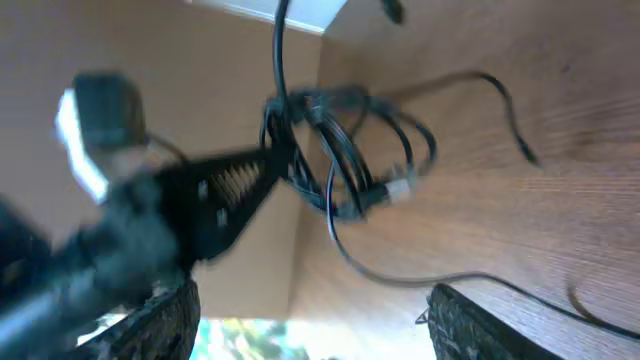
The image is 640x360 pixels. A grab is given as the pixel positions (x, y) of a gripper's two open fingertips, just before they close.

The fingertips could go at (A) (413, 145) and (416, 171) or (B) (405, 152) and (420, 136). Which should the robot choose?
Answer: B

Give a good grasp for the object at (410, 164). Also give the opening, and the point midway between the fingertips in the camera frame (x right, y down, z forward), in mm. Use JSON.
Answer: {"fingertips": [[396, 142], [413, 114]], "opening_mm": 47, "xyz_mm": [115, -66, 427]}

